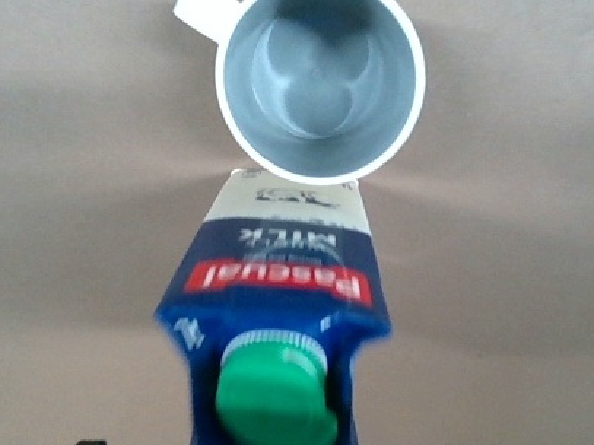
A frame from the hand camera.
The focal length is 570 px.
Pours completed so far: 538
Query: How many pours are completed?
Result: 538 pours
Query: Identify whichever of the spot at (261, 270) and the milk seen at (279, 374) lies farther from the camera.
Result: the spot at (261, 270)
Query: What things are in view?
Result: A white mug and a blue milk carton with a green cap are on a brownish surface.
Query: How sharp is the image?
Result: Somewhat blurry, especially near the cap
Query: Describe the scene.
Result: A blue milk carton with a green cap and a red Pascual label is seen from above, appearing upside down. Next to it is an empty white mug with its handle at the upper left. Both are on a plain brownish surface.
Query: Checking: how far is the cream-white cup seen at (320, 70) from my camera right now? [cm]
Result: Roughly 31.4 cm from the viewpoint.
